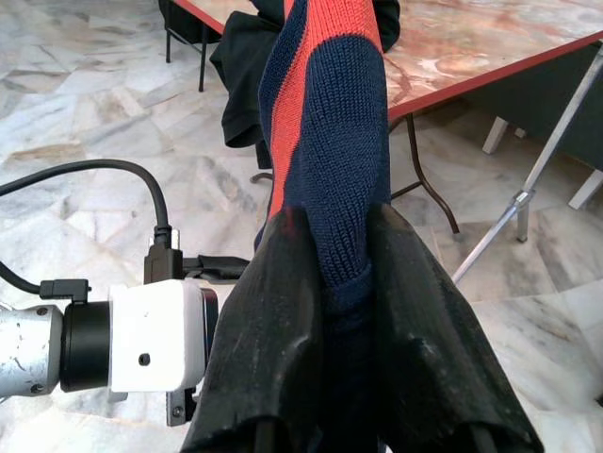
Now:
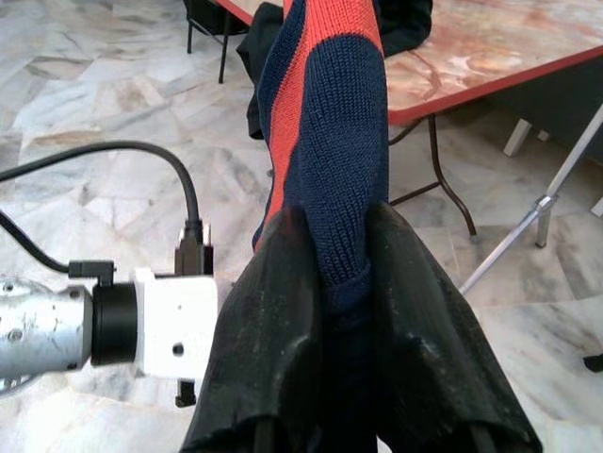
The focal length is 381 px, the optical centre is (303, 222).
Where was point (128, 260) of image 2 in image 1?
[111, 274]
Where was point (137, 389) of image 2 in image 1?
[124, 405]
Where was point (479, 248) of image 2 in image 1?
[462, 245]
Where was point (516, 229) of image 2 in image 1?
[496, 225]
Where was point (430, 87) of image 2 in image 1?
[400, 90]
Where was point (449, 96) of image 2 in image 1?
[420, 98]
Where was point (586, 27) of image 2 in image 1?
[550, 28]
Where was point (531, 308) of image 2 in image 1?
[515, 302]
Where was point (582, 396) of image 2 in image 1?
[567, 386]
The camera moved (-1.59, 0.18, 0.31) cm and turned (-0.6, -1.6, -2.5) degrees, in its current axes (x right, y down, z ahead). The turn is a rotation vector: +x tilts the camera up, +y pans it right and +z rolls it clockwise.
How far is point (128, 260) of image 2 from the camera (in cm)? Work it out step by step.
Match in image 1: (111, 274)
Lens distortion: small
With the camera's turn undone = (111, 274) rotated by (0.6, 1.6, 2.5) degrees = (122, 261)
Parallax in x = 122 − 128 = -6 px, too small to triangulate
Depth by eye ≈ 112.4 cm
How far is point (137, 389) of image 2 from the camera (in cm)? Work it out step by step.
Match in image 1: (124, 405)
Lens distortion: small
With the camera's turn undone = (124, 405) rotated by (0.6, 1.6, 2.5) degrees = (130, 390)
Parallax in x = 130 − 137 = -7 px, too small to triangulate
Depth by eye ≈ 89.9 cm
